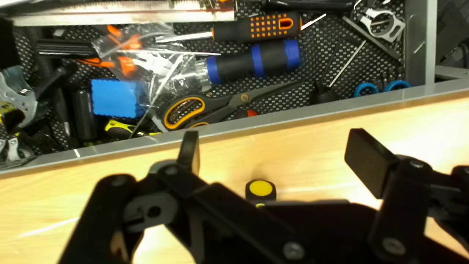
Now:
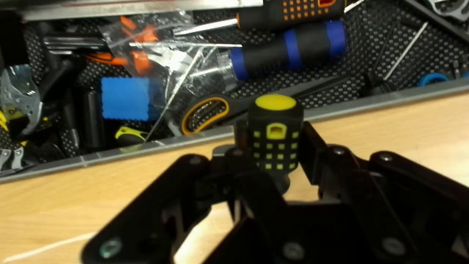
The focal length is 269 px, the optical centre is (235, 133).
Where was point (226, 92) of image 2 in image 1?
[203, 92]
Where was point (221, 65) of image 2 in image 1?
[198, 71]
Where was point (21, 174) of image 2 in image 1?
[30, 168]
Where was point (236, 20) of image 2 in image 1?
[211, 34]
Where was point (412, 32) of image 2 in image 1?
[353, 48]
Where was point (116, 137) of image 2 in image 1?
[106, 129]
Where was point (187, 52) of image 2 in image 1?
[169, 58]
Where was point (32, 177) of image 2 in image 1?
[40, 170]
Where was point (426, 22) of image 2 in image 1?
[365, 40]
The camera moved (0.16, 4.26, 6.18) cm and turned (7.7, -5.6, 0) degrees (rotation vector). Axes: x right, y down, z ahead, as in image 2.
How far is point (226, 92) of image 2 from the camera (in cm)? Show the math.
Same point in image 1: (203, 92)
Lens distortion: small
Corrected for the turn = (203, 92) rotated by (-7.7, 5.6, 0) degrees = (230, 129)
Disparity in y = 129 - 92 = 37 px
Pixels from centre = 129 - 133 = -4 px
Depth = (focal length * move down - pixels from centre * move ahead) / disparity = (269 * 4.26 - (-4) * 6.18) / 37 = (1145.94 - (-24.72)) / 37 = 1170.66 / 37 = 31.6 cm
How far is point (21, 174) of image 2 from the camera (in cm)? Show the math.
Same point in image 1: (30, 168)
Lens distortion: small
Corrected for the turn = (30, 168) rotated by (-7.7, 5.6, 0) degrees = (64, 202)
Disparity in x = 64 - 21 = 43 px
Pixels from centre = 64 - 235 = -171 px
Depth = (focal length * move right - pixels from centre * move ahead) / disparity = (269 * 0.16 - (-171) * 6.18) / 43 = (43.04 - (-1056.78)) / 43 = 1099.82 / 43 = 25.6 cm
